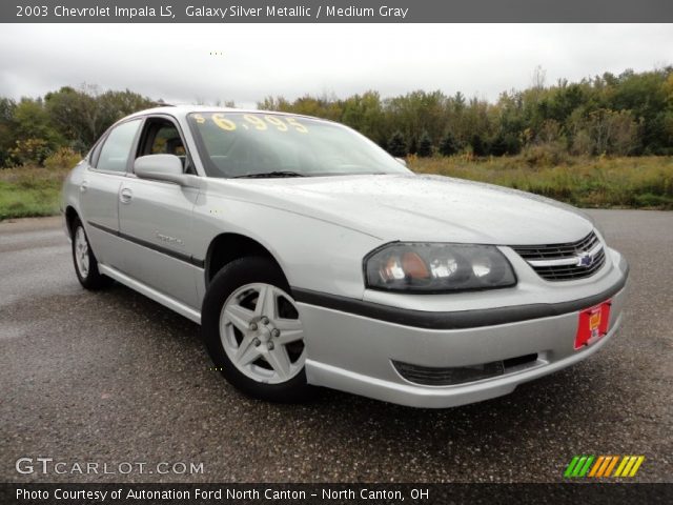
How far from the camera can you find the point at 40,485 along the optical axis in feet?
5.24

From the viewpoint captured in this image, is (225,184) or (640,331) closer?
(225,184)

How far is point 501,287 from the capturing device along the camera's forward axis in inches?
64.4

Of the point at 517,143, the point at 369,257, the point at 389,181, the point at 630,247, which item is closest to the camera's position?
the point at 369,257

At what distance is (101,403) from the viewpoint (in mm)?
2115

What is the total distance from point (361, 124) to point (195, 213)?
58.0 metres

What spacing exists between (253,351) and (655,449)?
1623mm

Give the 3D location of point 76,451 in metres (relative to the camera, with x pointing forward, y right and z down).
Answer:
(1.76, -0.98, 0.75)

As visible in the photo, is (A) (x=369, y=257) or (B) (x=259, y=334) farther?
(B) (x=259, y=334)

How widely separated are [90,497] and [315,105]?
198 ft

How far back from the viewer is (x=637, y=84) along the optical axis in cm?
5219

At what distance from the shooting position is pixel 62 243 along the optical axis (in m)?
6.52

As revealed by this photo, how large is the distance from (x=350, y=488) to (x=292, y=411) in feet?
1.69

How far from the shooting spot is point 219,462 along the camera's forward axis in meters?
1.70

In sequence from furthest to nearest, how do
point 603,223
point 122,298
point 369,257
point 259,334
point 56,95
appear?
point 56,95, point 603,223, point 122,298, point 259,334, point 369,257

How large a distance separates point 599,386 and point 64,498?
2.28 metres

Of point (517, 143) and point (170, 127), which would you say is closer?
point (170, 127)

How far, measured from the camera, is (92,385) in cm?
229

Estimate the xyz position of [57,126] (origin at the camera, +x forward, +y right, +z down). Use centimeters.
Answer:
(5088, -3027, -1363)

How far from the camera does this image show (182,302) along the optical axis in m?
2.52

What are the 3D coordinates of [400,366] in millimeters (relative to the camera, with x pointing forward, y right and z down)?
(1596, 216, 388)

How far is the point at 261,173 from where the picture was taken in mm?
2402

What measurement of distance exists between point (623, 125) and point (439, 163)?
1997cm
